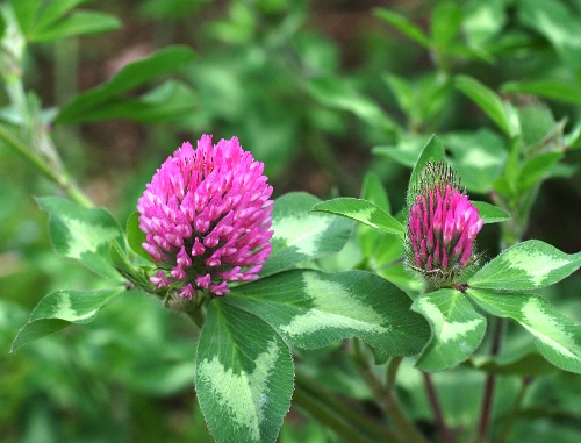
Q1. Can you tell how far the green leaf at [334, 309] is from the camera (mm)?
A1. approx. 172 millimeters

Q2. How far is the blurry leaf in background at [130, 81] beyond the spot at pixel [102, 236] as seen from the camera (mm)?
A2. approx. 38 millimeters

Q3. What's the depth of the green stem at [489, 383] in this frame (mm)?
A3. approx. 219 millimeters

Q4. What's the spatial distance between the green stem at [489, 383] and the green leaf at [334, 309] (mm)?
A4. approx. 60 millimeters

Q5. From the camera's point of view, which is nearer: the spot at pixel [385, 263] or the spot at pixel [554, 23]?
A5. the spot at pixel [385, 263]

